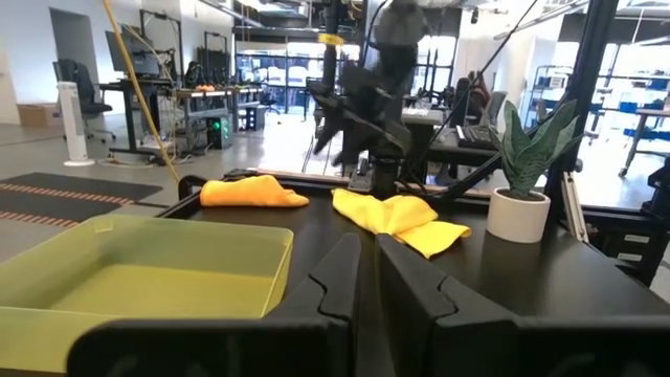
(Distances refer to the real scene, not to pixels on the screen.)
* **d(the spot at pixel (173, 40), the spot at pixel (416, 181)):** 462.0 centimeters
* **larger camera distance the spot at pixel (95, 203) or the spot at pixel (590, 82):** The spot at pixel (95, 203)
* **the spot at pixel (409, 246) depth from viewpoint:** 53.9 centimeters
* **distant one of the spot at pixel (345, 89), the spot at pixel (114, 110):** The spot at pixel (114, 110)
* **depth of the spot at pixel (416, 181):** 79.9 centimeters
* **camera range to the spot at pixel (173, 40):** 431.5 centimeters
